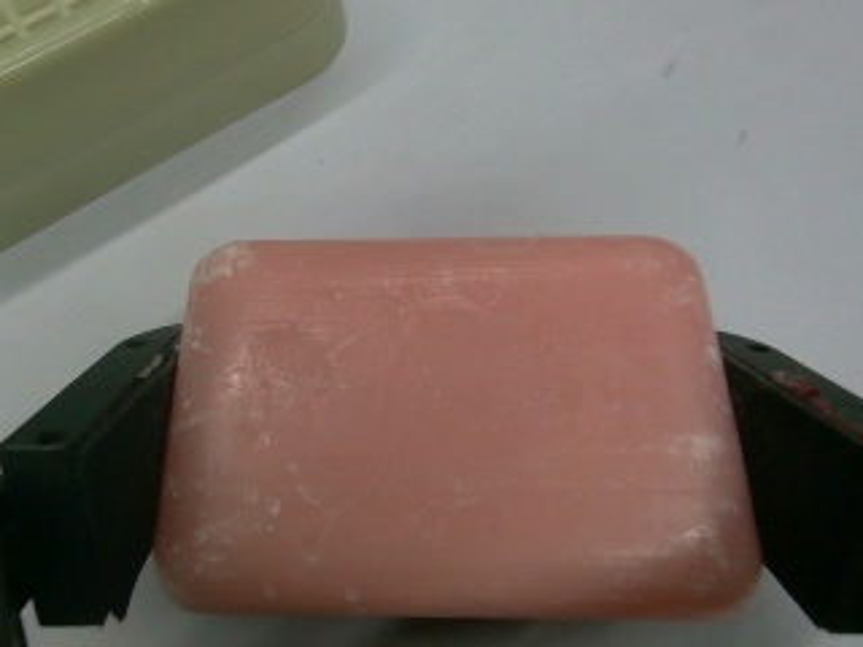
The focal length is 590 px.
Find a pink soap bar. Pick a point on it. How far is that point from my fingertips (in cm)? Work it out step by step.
Where the fingertips would meet: pixel (427, 362), depth ≈ 11.4 cm
Pink soap bar: pixel (454, 443), depth ≈ 6.9 cm
Forward = object depth - fingertip depth = 6.9 - 11.4 = -4.5 cm
Right of the fingertips ≈ -0.1 cm
Down from the fingertips ≈ 0.7 cm
Straight-line distance = sqrt(forward^2 + right^2 + down^2) = sqrt((-4.5)^2 + (-0.1)^2 + 0.7^2) = 4.6 cm
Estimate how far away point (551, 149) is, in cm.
12.5
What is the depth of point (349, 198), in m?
0.123
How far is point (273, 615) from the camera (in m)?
0.068
